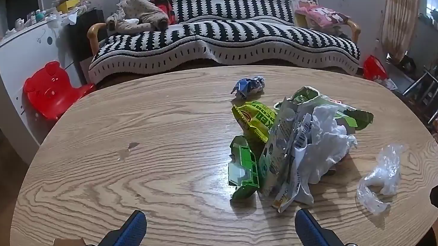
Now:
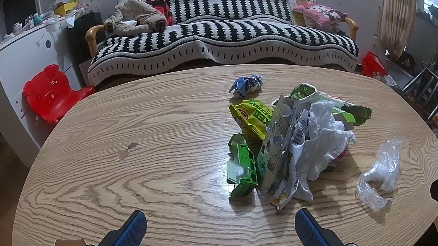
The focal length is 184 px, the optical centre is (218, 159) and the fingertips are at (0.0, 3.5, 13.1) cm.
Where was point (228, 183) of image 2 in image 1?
[230, 184]
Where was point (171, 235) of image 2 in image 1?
[172, 236]
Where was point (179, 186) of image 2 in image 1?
[180, 187]
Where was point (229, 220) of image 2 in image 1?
[230, 222]
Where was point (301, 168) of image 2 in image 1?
[303, 171]
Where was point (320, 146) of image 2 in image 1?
[322, 150]
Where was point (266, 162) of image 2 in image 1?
[268, 165]
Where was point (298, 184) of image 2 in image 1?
[299, 187]
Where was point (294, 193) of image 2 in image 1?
[295, 197]
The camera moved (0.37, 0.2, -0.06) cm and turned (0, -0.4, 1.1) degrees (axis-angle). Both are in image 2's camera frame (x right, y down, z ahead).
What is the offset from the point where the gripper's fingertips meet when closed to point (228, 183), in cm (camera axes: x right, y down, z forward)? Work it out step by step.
Same point in image 1: (230, 184)
Lens distortion: small
Corrected for the turn = (230, 184) rotated by (0, 0.4, -1.1) degrees = (232, 184)
Shift in x = 232 - 228 = 4 px, too small to triangulate
Depth: about 22.2 cm
Right of the camera = (x - centre x) * depth / focal length = (228 - 218) * 22.2 / 184 = 1.2 cm
Down from the camera = (y - centre y) * depth / focal length = (183 - 159) * 22.2 / 184 = 2.9 cm
Offset = (right, down, depth) - fingertips = (1.2, 2.9, 22.2) - (0.0, 3.5, 13.1) = (1.2, -0.6, 9.1) cm
Between the fingers? no
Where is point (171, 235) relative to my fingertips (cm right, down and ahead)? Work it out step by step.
Same point in image 1: (172, 236)
Lens distortion: small
Corrected for the turn = (172, 236) rotated by (0, 0.4, -1.1) degrees = (175, 237)
Shift in x = 175 - 171 = 4 px, too small to triangulate
Depth: about 18.2 cm
Right of the camera: about -5.1 cm
Down from the camera: about 8.3 cm
Offset = (right, down, depth) - fingertips = (-5.1, 8.3, 18.2) - (0.0, 3.5, 13.1) = (-5.1, 4.8, 5.1) cm
Between the fingers? no
